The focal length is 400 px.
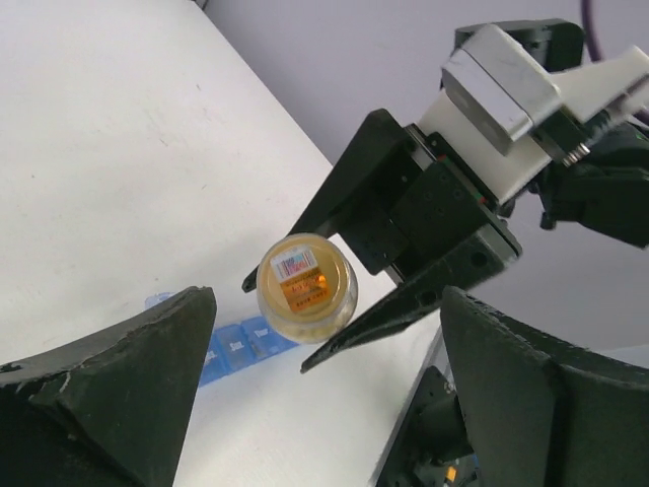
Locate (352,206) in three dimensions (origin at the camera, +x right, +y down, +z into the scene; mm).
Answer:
(16, -24, 234)

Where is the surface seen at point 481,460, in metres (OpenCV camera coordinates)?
(0.043, 0.059, 0.108)

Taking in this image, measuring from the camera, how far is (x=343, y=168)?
20.8 cm

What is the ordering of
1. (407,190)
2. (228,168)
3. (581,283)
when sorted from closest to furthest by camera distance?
(407,190)
(228,168)
(581,283)

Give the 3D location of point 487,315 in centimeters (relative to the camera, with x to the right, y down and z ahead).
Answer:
(4.5, 1.9, 11.0)

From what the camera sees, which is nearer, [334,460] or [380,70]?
[334,460]

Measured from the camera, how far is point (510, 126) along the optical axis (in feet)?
0.464

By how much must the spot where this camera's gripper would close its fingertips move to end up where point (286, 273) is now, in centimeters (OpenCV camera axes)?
(-1.6, -0.7, 1.6)

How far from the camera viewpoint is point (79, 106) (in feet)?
1.327

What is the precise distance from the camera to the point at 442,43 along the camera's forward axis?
589 millimetres

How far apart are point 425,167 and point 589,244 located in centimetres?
52.6

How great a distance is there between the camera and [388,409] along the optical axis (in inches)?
17.56

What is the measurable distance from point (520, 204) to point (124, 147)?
21.95 inches

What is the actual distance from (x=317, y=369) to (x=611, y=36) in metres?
0.519

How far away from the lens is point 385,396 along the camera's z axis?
45.5 centimetres

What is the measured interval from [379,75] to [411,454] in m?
0.548

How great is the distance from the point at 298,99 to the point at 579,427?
0.722 meters

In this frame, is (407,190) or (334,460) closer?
(407,190)

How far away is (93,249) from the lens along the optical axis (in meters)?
0.330

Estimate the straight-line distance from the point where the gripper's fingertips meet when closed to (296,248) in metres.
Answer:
0.029

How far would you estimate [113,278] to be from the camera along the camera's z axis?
1.073 ft

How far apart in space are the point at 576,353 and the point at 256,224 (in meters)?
0.418

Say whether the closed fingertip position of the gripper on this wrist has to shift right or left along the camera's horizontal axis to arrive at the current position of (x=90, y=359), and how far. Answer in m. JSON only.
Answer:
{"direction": "left", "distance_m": 0.047}

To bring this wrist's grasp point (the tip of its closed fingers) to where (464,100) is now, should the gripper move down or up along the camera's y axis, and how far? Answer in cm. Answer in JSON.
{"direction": "up", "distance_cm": 7.6}

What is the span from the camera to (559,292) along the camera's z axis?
2.099 ft

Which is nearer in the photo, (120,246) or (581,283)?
(120,246)

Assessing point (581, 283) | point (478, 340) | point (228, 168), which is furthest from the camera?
point (581, 283)
